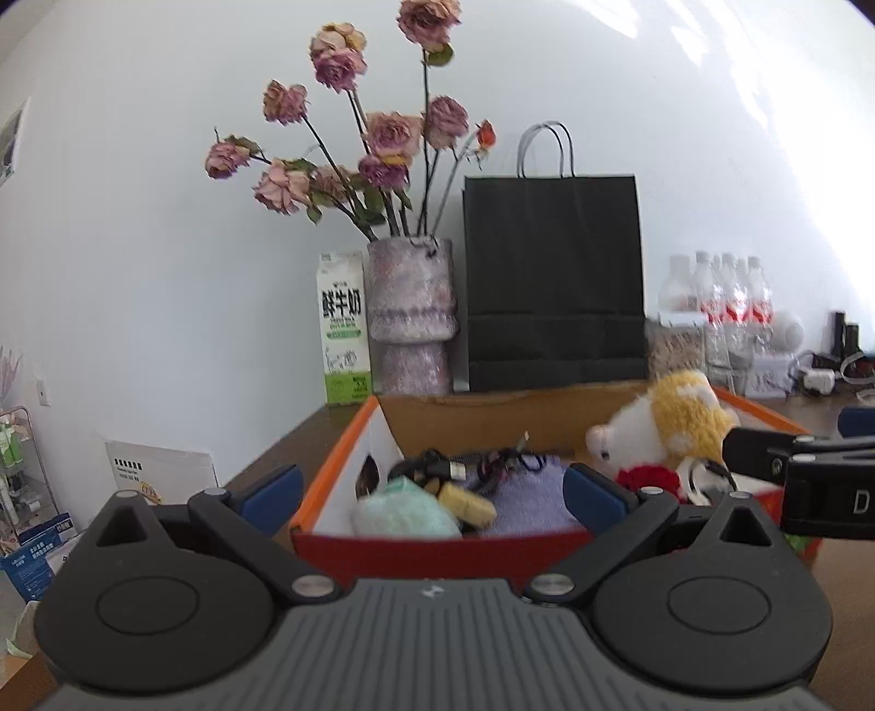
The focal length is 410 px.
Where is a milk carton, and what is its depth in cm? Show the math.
Position in the image: (345, 328)
Opposite edges: (320, 330), (366, 326)
Span in pixels = √((366 − 320)² + (330 − 326)²) = 46 px
True span ≈ 7.1 cm
Distance from the camera = focal length × true span / span in pixels = 410 × 7.1 / 46 = 63.3 cm
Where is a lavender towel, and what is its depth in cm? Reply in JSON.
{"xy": [525, 493], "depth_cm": 25.8}
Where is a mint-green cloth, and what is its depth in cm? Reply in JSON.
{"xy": [405, 506], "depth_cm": 20.0}
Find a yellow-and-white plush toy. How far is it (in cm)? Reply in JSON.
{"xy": [662, 421], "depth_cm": 26.7}
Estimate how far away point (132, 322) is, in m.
0.764
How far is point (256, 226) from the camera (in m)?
0.684
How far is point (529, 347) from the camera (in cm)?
55.8
